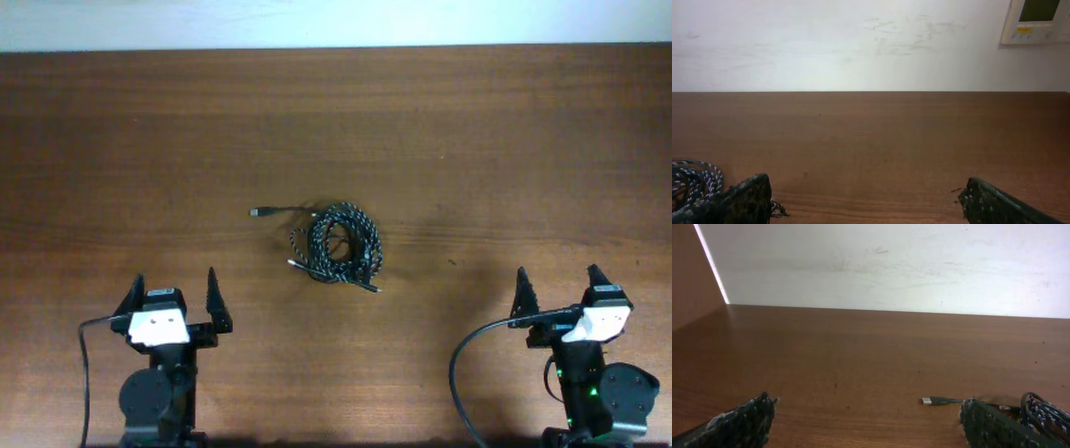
the coil @ (1045,410) vertical misalignment, end effector frame:
down by 142 mm
the plug @ (932,401) horizontal side vs hand:
right
the coil @ (1045,410) lateral displacement:
right by 242 mm
